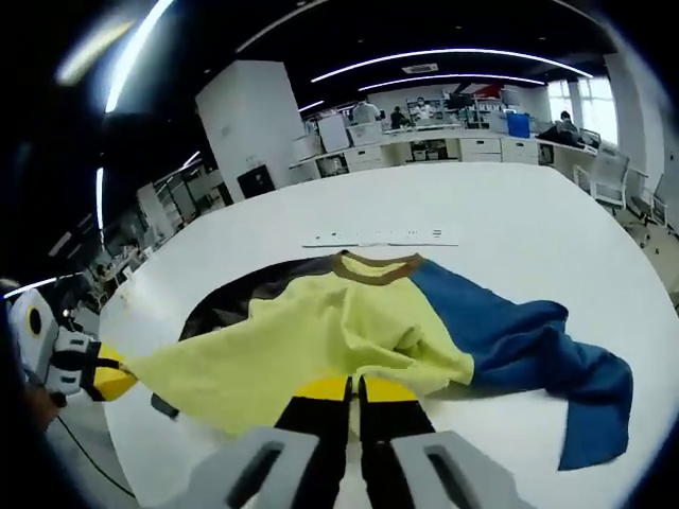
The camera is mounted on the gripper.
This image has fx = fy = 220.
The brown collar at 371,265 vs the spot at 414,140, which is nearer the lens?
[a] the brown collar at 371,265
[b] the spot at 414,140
a
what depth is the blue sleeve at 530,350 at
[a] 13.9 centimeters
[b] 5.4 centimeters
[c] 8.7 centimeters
a
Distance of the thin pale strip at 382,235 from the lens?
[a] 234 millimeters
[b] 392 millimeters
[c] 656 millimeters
b
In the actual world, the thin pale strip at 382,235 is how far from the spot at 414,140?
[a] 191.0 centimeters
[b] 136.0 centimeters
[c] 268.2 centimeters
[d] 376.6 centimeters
a
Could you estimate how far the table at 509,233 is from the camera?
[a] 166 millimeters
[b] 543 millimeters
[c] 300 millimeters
c
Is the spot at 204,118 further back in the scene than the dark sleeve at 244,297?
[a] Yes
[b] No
a
